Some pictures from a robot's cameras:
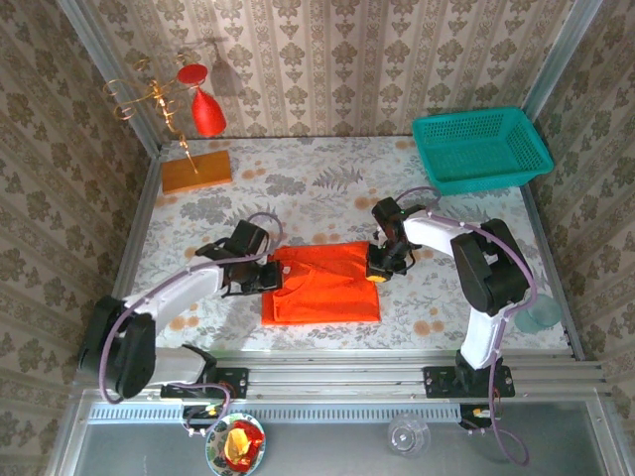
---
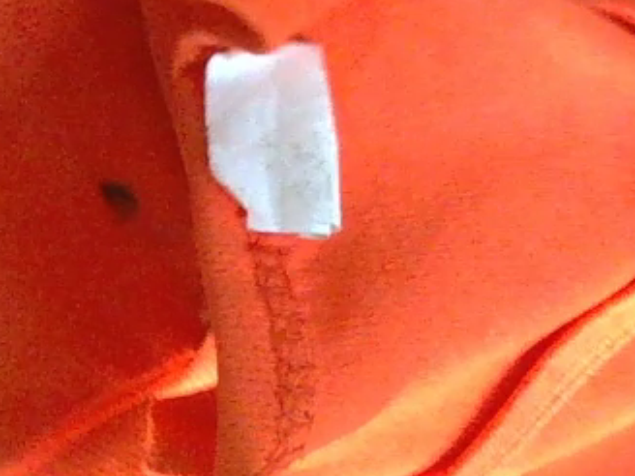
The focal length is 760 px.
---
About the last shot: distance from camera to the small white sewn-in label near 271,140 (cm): 9.4
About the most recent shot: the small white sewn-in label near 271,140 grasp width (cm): 1.6
